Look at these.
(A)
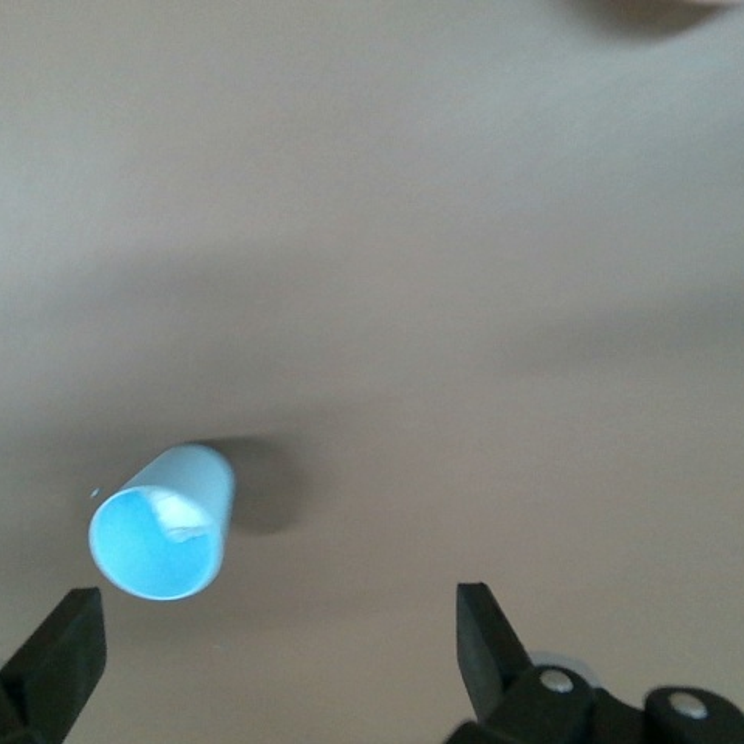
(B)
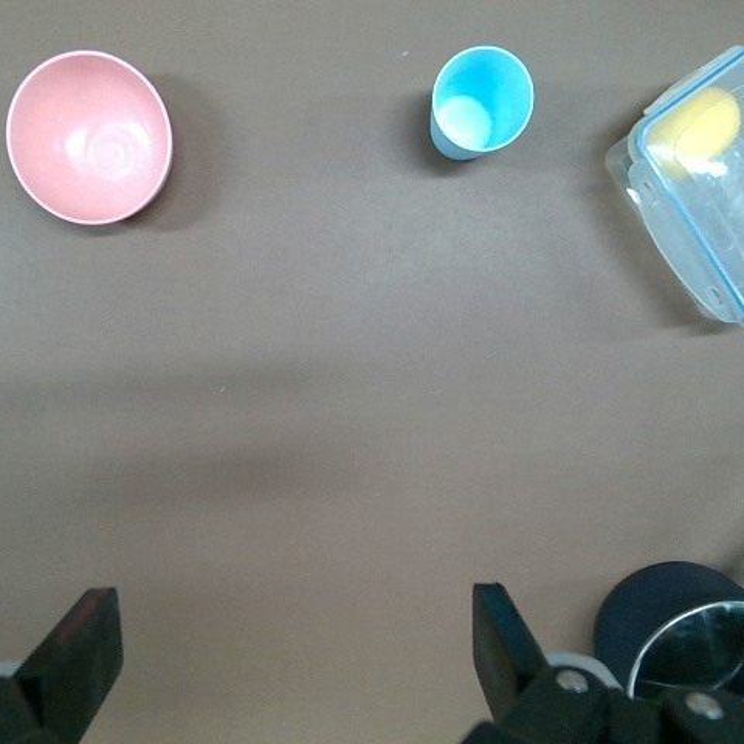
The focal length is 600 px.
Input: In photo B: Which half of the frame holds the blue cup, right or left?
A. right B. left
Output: A.
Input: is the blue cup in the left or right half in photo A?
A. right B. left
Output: B.
